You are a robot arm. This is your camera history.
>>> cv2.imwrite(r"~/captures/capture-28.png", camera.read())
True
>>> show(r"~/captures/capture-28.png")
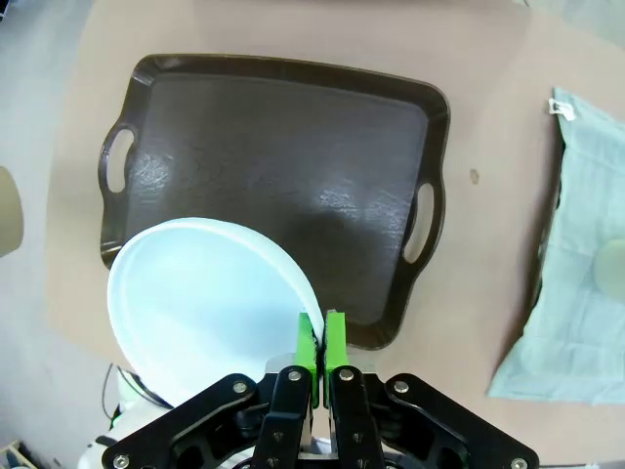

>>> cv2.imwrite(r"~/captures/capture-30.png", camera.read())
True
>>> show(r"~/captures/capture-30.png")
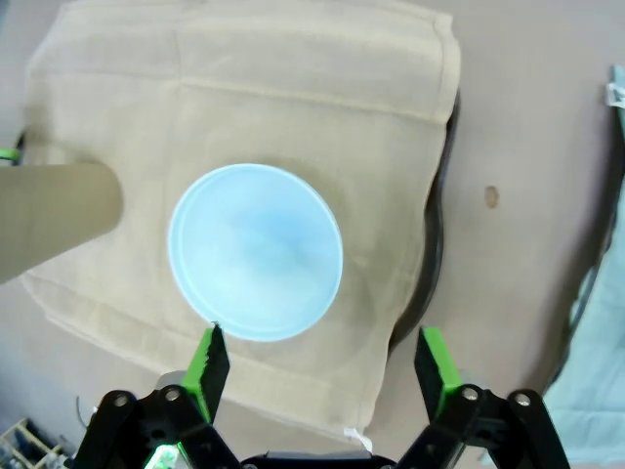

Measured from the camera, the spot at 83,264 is 31 cm away.
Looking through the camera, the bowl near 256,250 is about 21 cm away.
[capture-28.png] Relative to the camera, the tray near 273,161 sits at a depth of 39 cm.
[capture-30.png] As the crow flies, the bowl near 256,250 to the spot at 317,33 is 15 cm.
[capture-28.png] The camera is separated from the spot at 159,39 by 41 cm.
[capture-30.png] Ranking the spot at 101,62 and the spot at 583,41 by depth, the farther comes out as the spot at 101,62.
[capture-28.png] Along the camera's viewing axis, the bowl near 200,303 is 17 cm out.
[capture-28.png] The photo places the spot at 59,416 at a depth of 168 cm.
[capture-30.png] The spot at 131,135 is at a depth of 27 cm.
